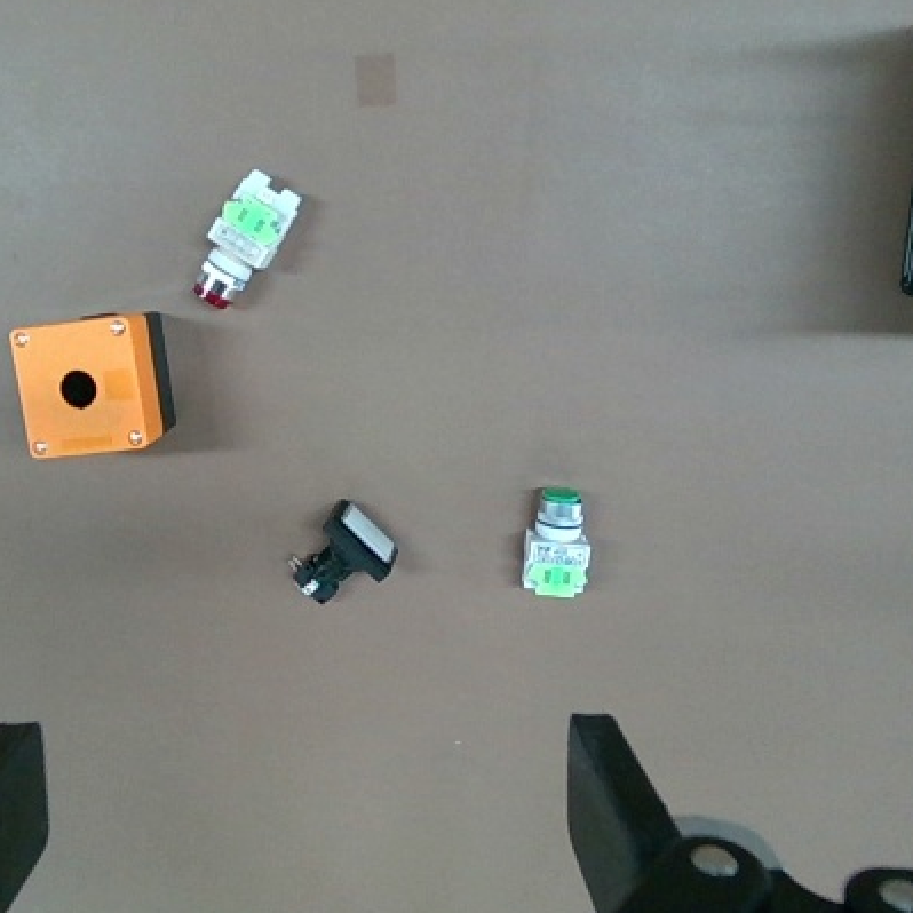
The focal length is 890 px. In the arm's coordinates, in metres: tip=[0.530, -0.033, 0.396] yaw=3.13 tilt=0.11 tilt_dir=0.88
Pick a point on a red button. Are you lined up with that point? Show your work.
Red button: pixel (245, 234)
Spot straight below the gripper: (398, 387)
Error right in the image ≈ -0.087 m
Error up in the image ≈ 0.096 m
Image right, in the arm's axes = (cos(yaw), sin(yaw)) = (cos(3.13), sin(3.13)) = (-1.000, 0.012)
Image up, in the arm's axes = (-sin(yaw), cos(yaw)) = (-0.012, -1.000)
Move = error right × image right + error up × image up = -0.087 × (-1.000, 0.012) + 0.096 × (-0.012, -1.000) = (0.086, -0.097) m
Target = tip + move = (0.530, -0.033) + (0.086, -0.097) = (0.616, -0.130) m
Distance to move = √(0.086² + (-0.097)²) = 0.130 m
Lined up (within 0.02 m)? 0.130 ≥ 0.02, so no
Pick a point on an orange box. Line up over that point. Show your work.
Orange box: pixel (90, 385)
Spot straight below the gripper: (398, 387)
Error right in the image ≈ -0.174 m
Error up in the image ≈ 0.013 m
Image right, in the arm's axes = (cos(yaw), sin(yaw)) = (cos(3.13), sin(3.13)) = (-1.000, 0.012)
Image up, in the arm's axes = (-sin(yaw), cos(yaw)) = (-0.012, -1.000)
Move = error right × image right + error up × image up = -0.174 × (-1.000, 0.012) + 0.013 × (-0.012, -1.000) = (0.174, -0.015) m
Target = tip + move = (0.530, -0.033) + (0.174, -0.015) = (0.704, -0.048) m
Distance to move = √(0.174² + (-0.015)²) = 0.175 m
Lined up before the move (within 0.02 m)? 0.175 ≥ 0.02, so no
